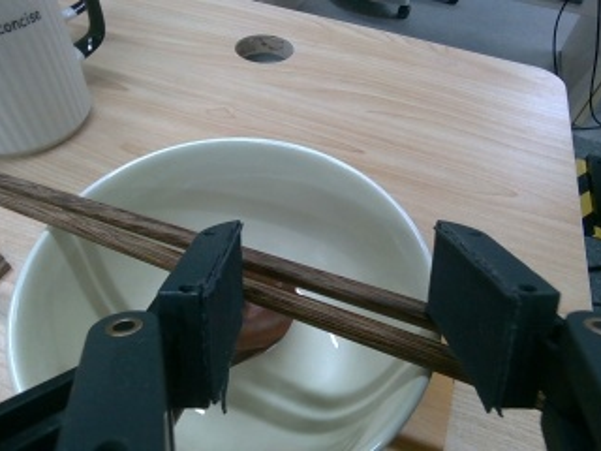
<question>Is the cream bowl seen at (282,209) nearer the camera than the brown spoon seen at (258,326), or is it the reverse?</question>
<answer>brown spoon</answer>
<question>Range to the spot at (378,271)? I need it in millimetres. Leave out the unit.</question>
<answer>151</answer>
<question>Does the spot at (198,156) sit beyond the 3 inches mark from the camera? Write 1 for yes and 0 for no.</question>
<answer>1</answer>
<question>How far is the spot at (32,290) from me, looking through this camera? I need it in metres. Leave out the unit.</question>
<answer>0.114</answer>
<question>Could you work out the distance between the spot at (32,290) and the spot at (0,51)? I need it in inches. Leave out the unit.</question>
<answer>6.0</answer>
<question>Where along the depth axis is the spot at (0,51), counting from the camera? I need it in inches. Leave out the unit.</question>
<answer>7.8</answer>
